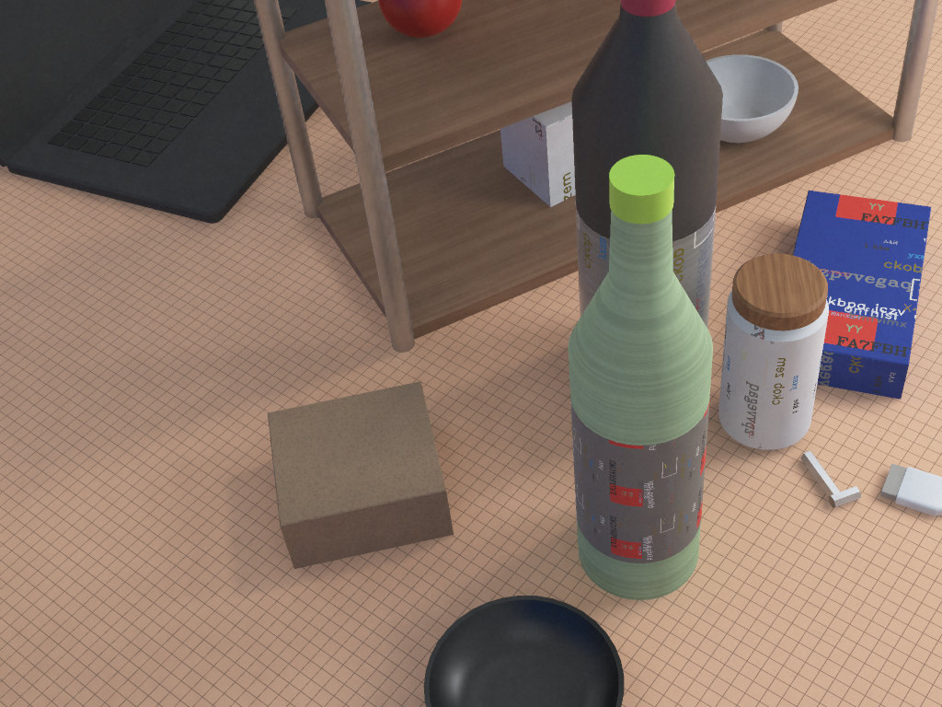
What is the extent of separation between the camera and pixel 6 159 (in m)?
1.130

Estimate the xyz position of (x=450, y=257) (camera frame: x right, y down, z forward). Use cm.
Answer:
(-1.6, -7.5, 99.1)

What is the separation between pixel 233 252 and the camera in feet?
3.397

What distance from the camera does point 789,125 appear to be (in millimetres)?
1066

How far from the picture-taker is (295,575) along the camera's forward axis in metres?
0.811

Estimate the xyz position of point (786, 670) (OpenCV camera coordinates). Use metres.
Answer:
(0.184, 0.184, 0.734)

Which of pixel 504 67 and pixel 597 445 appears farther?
pixel 504 67

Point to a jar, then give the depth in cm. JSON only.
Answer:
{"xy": [773, 350], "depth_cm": 77.0}

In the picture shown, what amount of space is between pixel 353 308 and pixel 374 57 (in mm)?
192

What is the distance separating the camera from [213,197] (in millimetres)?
1068

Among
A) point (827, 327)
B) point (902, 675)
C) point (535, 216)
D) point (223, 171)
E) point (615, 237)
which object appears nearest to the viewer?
point (615, 237)

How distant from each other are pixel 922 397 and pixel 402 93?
0.414 metres

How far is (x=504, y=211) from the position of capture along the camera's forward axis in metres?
1.023

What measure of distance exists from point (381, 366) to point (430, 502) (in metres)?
0.167

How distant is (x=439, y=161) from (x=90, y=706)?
0.531m

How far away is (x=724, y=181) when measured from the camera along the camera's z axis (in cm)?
102.3

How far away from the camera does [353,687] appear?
752 mm

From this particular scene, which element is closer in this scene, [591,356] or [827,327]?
[591,356]
